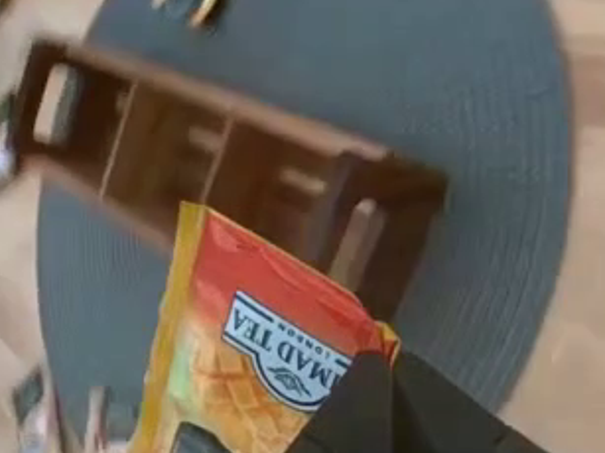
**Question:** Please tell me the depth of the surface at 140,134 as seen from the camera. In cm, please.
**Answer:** around 33.8 centimeters

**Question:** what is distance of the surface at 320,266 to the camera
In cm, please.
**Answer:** around 22.9 centimeters

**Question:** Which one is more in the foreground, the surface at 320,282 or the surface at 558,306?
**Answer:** the surface at 320,282

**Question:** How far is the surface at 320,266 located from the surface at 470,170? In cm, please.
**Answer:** around 7.7 centimeters

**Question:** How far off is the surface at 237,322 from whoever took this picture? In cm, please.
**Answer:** around 13.0 centimeters

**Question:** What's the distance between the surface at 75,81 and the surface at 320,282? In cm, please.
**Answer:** around 30.7 centimeters

